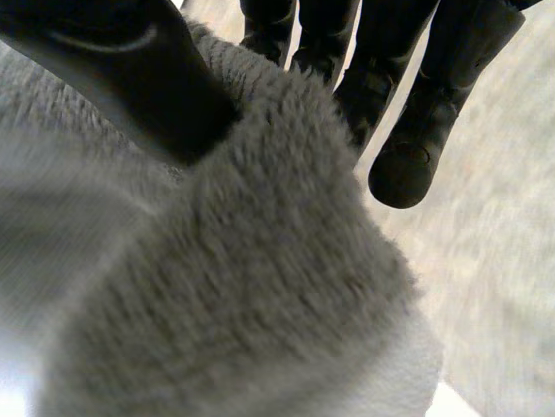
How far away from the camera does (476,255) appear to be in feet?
1.939

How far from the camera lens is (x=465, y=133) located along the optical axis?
591mm

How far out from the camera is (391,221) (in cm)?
66.6

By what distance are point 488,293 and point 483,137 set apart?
0.759 feet

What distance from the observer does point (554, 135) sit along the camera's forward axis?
0.526 m

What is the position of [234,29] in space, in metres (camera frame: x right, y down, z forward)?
(-0.092, -0.385, 0.844)

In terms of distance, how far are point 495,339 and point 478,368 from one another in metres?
0.055

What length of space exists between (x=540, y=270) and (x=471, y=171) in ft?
0.545

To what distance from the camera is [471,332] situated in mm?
601

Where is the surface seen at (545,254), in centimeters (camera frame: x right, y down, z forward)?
(36.9, 6.3, 54.0)

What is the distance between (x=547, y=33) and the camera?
0.522m

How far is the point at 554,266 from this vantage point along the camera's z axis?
535 mm

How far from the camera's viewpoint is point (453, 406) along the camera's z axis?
57.2 centimetres

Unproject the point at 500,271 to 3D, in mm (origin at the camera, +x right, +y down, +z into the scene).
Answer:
(326, 92, 573)

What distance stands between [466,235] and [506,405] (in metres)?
0.256

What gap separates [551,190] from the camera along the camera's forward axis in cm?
53.2

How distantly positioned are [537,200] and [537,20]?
0.243 metres
